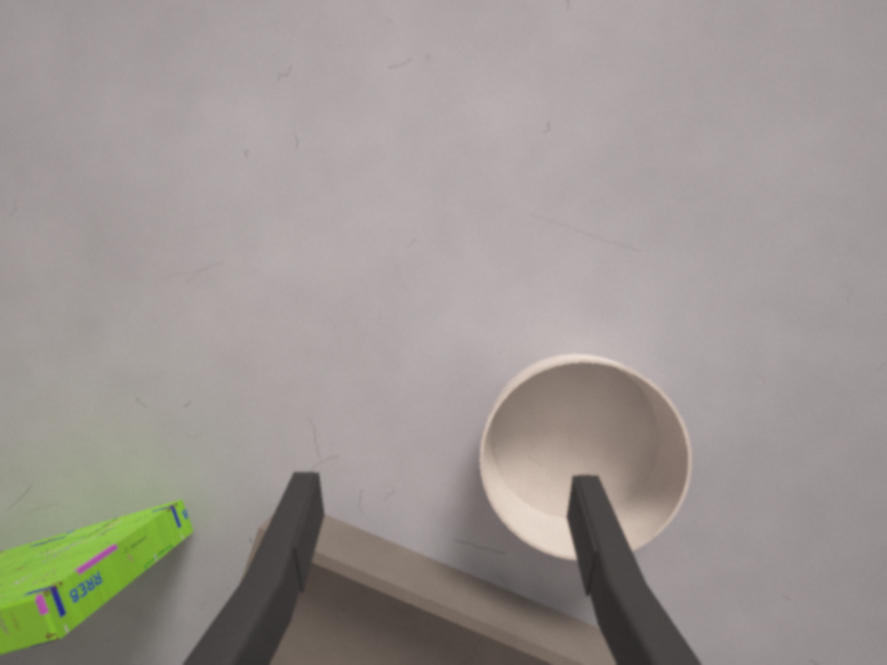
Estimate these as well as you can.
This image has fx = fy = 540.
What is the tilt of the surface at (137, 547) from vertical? 0 deg
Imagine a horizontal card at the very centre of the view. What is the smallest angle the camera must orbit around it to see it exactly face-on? 8 deg
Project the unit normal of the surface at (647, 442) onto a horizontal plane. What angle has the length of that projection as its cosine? 90 deg
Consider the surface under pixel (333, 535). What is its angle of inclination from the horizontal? 90 deg
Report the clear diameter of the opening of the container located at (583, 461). 6.2 cm
